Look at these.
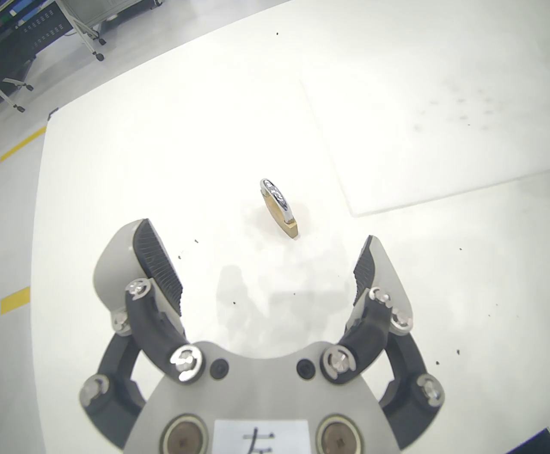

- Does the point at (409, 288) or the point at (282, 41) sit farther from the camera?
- The point at (282, 41).
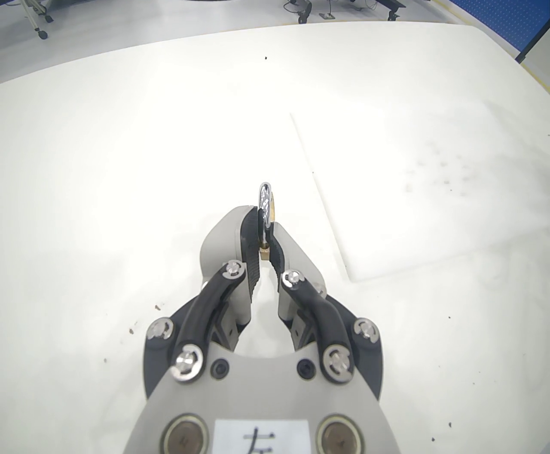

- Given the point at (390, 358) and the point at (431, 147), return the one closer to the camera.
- The point at (390, 358).
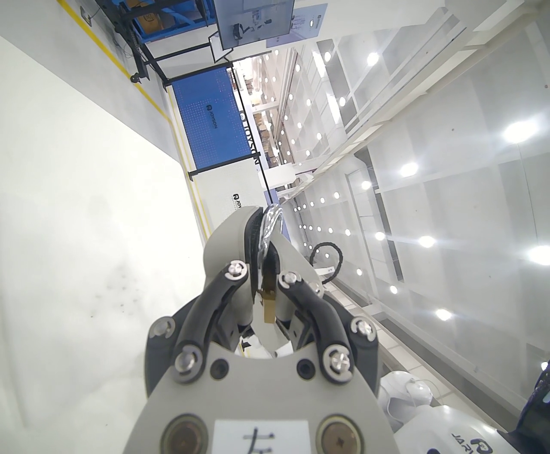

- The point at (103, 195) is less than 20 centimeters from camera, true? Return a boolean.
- False
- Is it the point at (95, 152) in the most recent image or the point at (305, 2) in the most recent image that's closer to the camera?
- The point at (95, 152) in the most recent image.
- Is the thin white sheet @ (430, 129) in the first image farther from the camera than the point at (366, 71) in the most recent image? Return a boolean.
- False
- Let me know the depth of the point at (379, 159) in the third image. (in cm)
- 535.5 centimeters.
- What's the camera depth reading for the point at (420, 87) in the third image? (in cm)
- 379.5 centimeters.
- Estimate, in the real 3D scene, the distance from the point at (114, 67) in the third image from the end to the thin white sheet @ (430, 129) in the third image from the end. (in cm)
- 252.0 centimeters.
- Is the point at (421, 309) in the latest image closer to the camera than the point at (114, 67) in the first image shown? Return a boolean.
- False
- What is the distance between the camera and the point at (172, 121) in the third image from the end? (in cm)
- 27.2 centimeters.
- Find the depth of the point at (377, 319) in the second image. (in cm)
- 16.7 centimeters.
